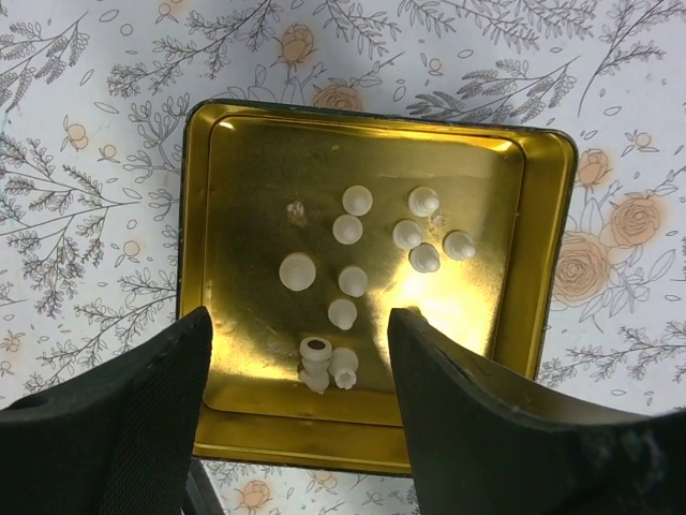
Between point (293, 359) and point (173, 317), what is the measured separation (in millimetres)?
74

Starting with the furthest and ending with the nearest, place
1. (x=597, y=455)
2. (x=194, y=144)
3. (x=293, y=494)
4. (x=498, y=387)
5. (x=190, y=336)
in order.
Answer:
(x=293, y=494)
(x=194, y=144)
(x=190, y=336)
(x=498, y=387)
(x=597, y=455)

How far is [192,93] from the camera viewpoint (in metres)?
0.24

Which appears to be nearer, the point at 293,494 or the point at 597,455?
the point at 597,455

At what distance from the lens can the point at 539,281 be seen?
8.95 inches

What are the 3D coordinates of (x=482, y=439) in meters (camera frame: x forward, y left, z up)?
(0.072, -0.021, -0.028)

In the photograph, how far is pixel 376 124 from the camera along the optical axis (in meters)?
0.23

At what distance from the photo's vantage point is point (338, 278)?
260 mm

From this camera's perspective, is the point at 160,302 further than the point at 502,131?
Yes

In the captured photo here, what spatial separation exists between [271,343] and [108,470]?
0.20 meters

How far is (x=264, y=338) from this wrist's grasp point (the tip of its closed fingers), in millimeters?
121

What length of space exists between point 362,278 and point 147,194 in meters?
0.13

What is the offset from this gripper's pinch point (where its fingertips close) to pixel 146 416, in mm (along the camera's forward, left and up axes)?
(-65, 23, -10)

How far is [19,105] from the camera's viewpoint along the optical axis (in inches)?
9.34

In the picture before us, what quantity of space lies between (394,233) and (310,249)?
47mm

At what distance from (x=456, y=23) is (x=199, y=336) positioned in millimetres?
211

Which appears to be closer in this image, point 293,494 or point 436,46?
point 436,46

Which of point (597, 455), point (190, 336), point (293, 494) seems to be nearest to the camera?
point (597, 455)

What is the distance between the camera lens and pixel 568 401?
0.08m

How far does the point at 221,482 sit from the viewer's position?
10.98 inches

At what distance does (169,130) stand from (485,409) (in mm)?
227

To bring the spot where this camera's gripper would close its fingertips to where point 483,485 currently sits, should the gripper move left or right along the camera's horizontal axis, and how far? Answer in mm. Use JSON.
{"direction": "right", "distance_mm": 35}

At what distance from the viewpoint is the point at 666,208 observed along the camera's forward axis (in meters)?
0.27

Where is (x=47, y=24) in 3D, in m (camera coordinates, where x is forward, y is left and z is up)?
(0.232, 0.156, 0.124)

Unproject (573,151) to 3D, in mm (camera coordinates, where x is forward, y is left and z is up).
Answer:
(208, -99, 45)

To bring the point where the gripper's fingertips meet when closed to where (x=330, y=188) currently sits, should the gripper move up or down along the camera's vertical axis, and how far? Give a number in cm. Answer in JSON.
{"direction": "up", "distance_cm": 5.7}

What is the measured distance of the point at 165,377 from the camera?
0.10 metres
